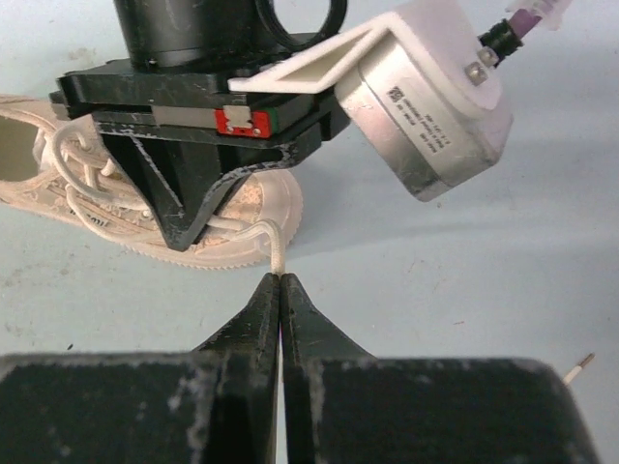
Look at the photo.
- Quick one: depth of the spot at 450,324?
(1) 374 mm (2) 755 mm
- (1) 374 mm
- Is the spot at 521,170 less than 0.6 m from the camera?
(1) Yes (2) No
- (1) Yes
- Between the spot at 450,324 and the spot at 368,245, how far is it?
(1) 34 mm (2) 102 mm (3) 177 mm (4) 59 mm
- (2) 102 mm
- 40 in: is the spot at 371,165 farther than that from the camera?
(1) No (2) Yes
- (1) No
